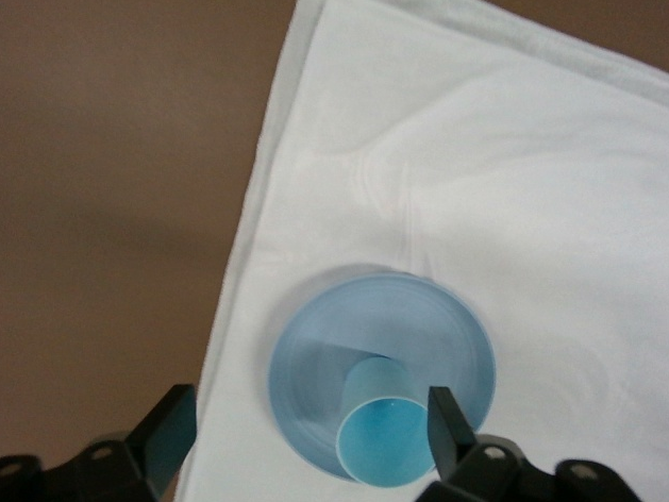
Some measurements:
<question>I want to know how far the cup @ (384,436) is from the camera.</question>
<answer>34.1cm.</answer>
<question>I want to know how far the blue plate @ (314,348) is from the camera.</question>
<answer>36.4cm.</answer>
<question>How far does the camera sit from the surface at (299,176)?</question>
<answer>34.2cm.</answer>
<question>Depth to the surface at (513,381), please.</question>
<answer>38.1cm.</answer>
